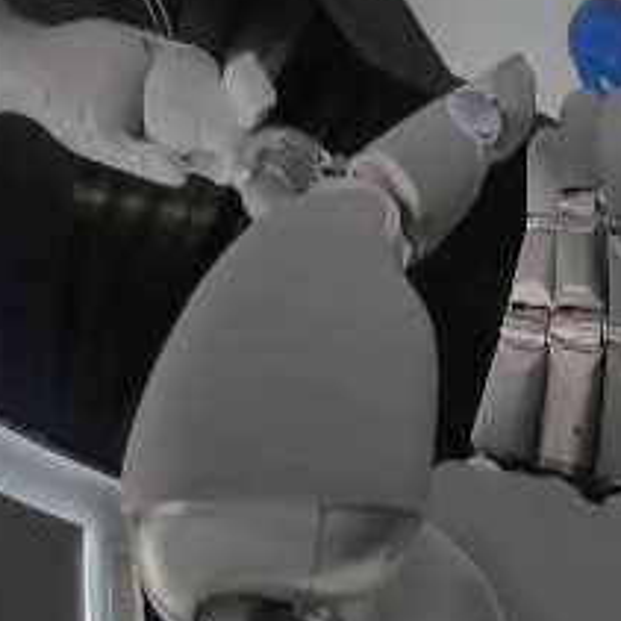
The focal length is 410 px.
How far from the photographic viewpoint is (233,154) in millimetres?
386

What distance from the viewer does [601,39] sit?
124 mm

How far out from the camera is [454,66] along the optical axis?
0.36 metres

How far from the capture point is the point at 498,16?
21.2 centimetres

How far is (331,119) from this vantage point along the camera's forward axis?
45.58 inches

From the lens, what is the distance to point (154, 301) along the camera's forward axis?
4.661 feet

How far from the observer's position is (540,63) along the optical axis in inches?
8.31
